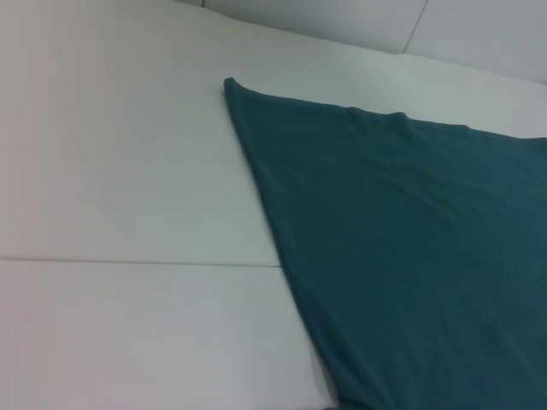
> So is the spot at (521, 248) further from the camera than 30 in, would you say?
No.
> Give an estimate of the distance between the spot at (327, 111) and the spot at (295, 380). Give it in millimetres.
It comes to 414 mm.
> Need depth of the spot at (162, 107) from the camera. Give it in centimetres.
56.1 cm from the camera.
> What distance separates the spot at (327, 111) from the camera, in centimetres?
It's 66.9 cm away.
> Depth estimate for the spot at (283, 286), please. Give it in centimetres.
Roughly 39.8 cm from the viewpoint.
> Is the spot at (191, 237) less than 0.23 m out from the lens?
No.
